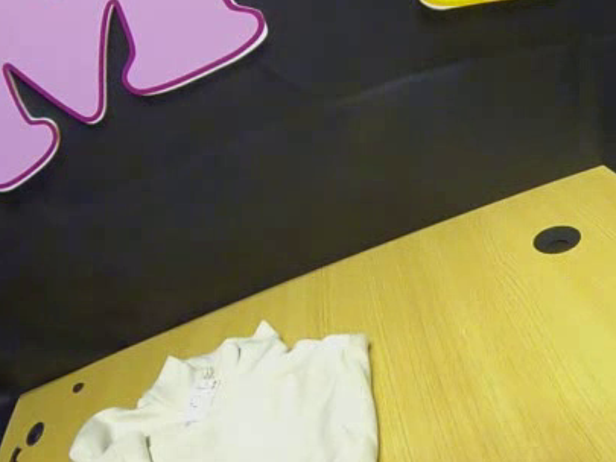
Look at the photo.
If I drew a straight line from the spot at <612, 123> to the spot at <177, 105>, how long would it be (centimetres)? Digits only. 53.8
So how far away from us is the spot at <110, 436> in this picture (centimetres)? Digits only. 51.1
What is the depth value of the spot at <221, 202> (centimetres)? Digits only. 59.0
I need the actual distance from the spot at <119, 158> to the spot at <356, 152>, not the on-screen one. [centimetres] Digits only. 28.0
